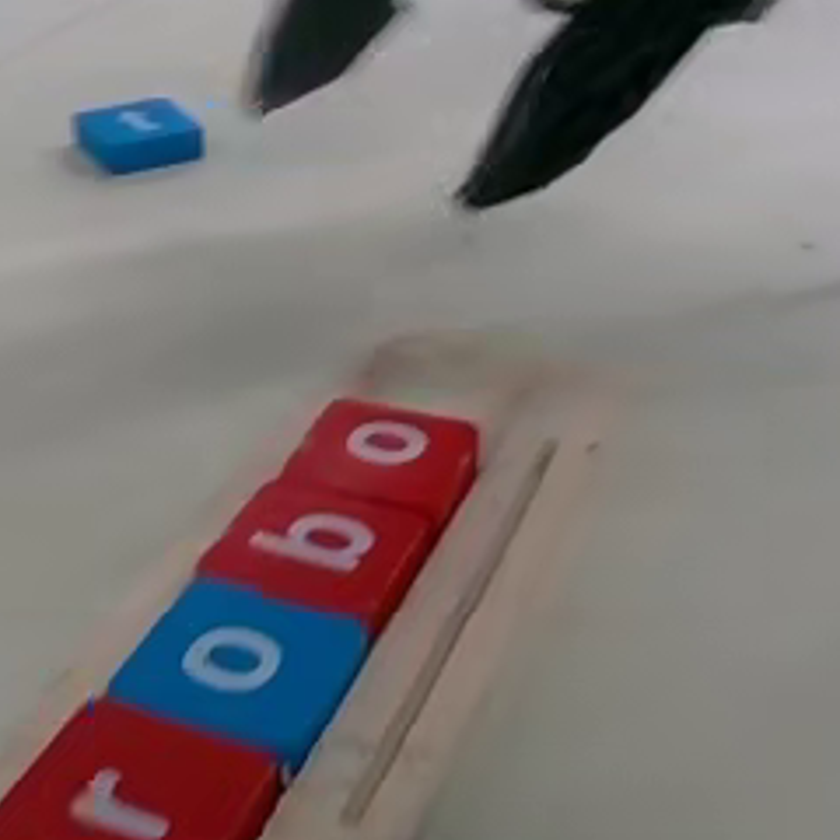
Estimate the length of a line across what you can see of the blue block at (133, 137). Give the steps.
Physical span: about 4.0 cm
Opposite edges: (75, 147), (203, 126)
Apparent span = sqrt((203 - 75)^2 + (147 - 126)^2) = 130 px
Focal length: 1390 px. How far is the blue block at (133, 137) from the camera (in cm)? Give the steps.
Depth = focal length * physical span / apparent span = 1390 * 4.0 / 130 = 42.8 cm
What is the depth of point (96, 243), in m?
0.372
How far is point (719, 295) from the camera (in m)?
0.344
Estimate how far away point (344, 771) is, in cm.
20.0
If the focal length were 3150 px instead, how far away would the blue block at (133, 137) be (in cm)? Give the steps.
Depth = focal length * physical span / apparent span = 3150 * 4.0 / 130 = 96.9 cm
